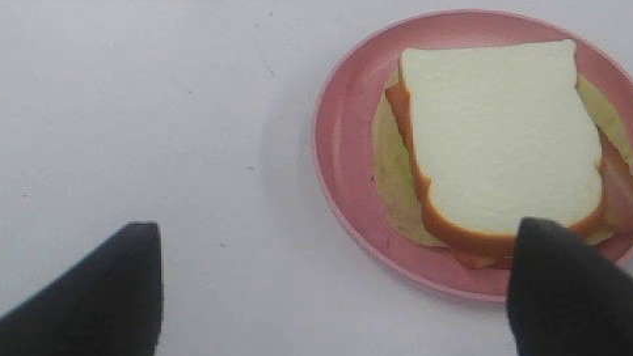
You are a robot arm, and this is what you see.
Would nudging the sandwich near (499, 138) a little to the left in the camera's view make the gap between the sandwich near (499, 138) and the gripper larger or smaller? smaller
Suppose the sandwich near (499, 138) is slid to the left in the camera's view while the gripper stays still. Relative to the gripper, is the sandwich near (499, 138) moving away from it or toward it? toward it
